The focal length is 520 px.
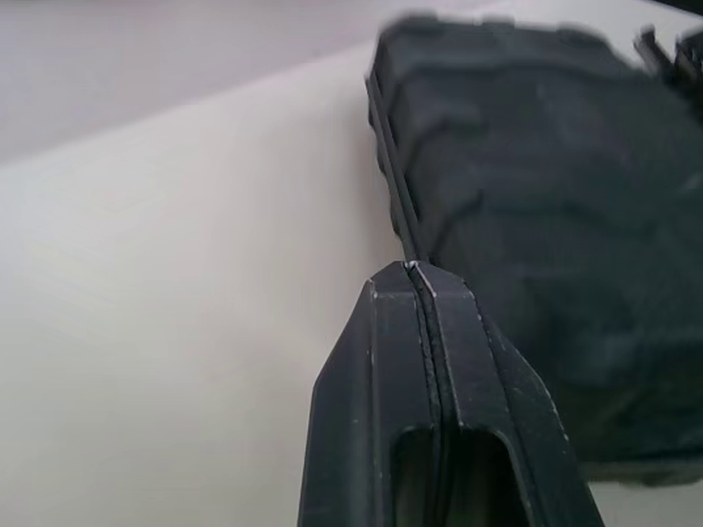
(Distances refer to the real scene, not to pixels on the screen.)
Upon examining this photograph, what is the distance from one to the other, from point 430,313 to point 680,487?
0.138 meters

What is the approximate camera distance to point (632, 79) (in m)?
0.230

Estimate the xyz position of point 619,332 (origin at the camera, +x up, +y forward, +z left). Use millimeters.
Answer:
(-17, 123, -64)

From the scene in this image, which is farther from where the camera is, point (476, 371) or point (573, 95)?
point (573, 95)

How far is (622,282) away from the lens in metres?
0.135

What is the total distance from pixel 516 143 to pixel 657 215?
2.09 inches

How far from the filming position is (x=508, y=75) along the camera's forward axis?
22.3 cm

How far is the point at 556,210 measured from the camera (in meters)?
0.157

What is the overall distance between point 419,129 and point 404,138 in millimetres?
11

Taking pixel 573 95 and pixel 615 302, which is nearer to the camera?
pixel 615 302

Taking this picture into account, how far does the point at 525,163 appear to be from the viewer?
0.175m

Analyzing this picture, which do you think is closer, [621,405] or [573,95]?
[621,405]

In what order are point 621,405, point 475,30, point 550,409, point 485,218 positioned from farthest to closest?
point 475,30 → point 485,218 → point 621,405 → point 550,409

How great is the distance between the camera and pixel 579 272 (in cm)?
13.7

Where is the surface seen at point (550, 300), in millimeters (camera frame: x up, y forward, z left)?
(-9, 127, -49)

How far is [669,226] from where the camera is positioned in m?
0.155

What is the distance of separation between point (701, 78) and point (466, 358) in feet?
0.951

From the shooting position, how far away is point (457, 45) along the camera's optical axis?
24.2 cm

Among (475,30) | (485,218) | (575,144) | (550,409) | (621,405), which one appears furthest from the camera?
(475,30)

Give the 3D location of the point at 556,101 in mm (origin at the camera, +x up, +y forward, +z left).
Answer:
(67, 210, -84)

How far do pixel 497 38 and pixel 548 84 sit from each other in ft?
0.159

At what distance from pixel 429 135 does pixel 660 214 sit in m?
0.082

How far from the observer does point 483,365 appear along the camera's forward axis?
0.214 ft
